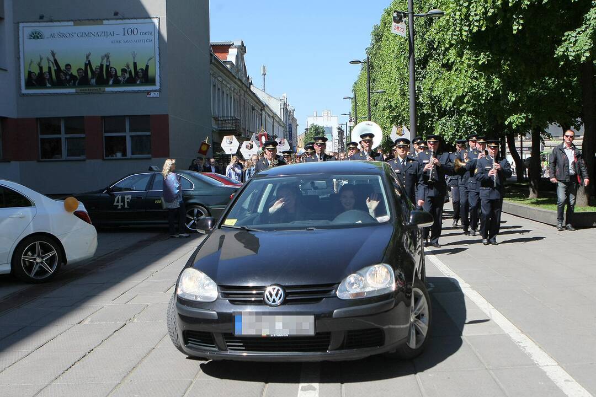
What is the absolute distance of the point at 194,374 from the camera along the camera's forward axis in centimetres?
470

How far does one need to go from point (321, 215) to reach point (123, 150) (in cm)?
2361

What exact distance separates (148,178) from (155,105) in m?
13.1

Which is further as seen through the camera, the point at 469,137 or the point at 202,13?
the point at 202,13

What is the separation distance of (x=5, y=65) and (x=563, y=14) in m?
21.2

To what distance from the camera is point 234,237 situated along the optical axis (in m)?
5.23

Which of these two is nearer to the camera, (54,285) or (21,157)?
(54,285)

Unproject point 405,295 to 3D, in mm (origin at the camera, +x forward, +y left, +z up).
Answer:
(4465, -718, -648)

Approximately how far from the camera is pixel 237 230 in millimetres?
5477

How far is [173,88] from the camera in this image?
28672mm

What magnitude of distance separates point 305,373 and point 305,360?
44 centimetres

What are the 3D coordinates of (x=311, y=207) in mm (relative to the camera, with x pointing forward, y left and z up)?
(5598, -113, -71)

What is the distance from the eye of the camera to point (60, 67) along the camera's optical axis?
90.7 feet

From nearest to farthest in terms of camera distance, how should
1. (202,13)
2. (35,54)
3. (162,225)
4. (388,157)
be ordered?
(162,225) < (388,157) < (35,54) < (202,13)

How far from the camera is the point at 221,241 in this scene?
203 inches

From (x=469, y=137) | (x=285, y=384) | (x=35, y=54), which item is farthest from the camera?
(x=35, y=54)

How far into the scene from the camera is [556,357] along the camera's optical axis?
4.80 meters

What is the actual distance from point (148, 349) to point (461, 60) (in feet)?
56.8

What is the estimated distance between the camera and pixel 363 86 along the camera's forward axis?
76.2 meters

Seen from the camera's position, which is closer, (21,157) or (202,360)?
(202,360)

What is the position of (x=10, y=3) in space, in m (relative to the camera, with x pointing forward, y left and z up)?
(27.59, 11.81, 8.02)

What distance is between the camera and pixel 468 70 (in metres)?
22.2

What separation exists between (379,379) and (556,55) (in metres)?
12.3
